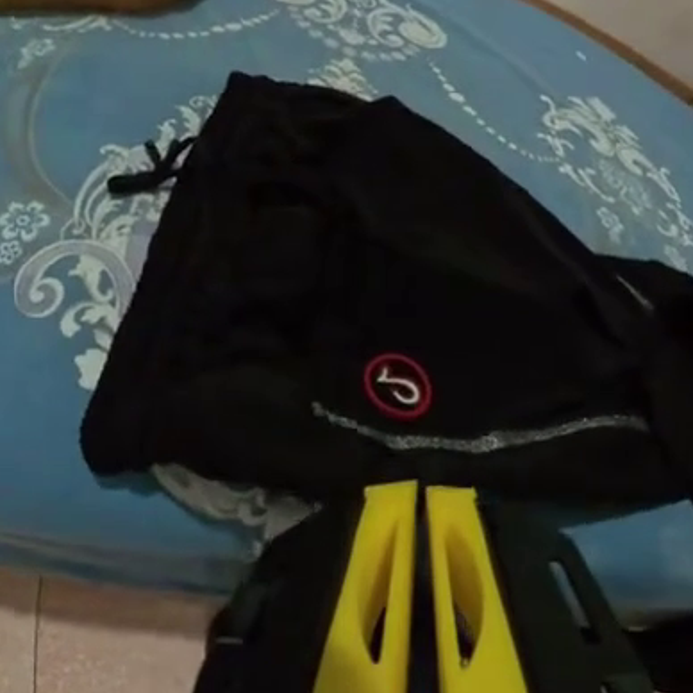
### Quick one: the spot at (x=159, y=333) or the spot at (x=209, y=111), which is farther out from the camera?
spot at (x=209, y=111)

### dist the spot at (x=159, y=333) to the black pants at (x=397, y=324)? (Unit: inches) Just the number.
5.5

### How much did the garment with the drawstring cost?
Can't tell from the photo.

### For the spot at (x=8, y=549) and the spot at (x=367, y=118), which is farther from the camera?
spot at (x=367, y=118)

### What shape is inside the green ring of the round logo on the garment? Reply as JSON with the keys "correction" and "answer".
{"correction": "The ring of the logo is red, not green.", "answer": "a white hook-like curve"}

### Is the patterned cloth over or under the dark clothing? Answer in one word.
Under

